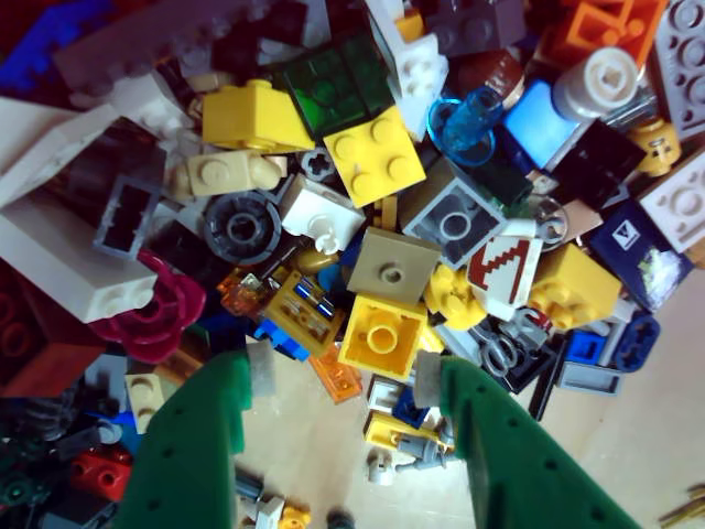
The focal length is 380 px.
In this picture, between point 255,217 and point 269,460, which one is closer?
point 255,217

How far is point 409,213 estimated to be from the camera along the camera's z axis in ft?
0.30

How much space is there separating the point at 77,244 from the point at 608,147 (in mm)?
122

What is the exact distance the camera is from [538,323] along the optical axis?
9.8 centimetres

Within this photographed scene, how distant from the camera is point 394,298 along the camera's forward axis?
0.318 ft

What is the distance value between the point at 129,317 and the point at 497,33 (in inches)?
4.14

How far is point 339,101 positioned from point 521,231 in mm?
52

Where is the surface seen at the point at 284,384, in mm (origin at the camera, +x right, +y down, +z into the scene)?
(-20, 35, 117)

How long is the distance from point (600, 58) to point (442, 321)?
0.07m

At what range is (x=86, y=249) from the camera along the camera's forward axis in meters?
0.09

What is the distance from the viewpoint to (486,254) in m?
0.10

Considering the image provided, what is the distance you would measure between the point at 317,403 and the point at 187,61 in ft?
0.32

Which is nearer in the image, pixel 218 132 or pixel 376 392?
pixel 218 132

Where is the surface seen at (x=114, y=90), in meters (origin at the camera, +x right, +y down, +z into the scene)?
(-0.051, -0.038, 0.082)

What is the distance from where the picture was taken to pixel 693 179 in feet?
0.29

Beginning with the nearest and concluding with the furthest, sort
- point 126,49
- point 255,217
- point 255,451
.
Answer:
point 126,49
point 255,217
point 255,451

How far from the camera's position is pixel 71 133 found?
0.249 feet

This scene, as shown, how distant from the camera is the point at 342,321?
10.4cm

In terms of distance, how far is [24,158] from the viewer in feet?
0.25

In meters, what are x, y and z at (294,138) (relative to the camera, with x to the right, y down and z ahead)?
(-0.013, -0.030, 0.087)

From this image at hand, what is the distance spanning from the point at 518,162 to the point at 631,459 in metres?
0.09

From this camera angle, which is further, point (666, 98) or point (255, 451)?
point (255, 451)

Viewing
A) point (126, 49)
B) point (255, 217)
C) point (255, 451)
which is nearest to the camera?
point (126, 49)
